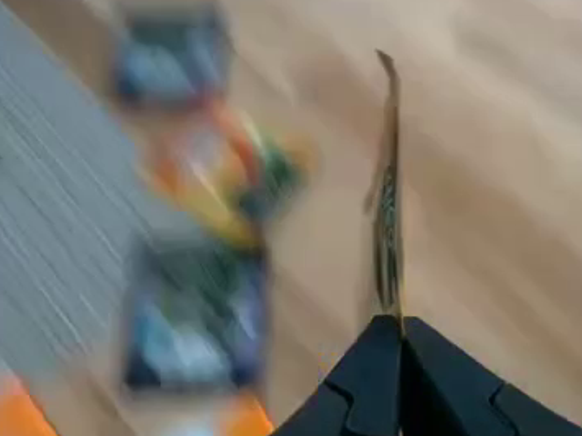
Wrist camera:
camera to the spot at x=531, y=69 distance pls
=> approximately 0.305 m
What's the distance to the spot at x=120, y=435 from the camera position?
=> approximately 0.238 m
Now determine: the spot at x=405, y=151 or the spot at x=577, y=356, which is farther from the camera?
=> the spot at x=405, y=151
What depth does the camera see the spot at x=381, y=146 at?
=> approximately 0.293 m
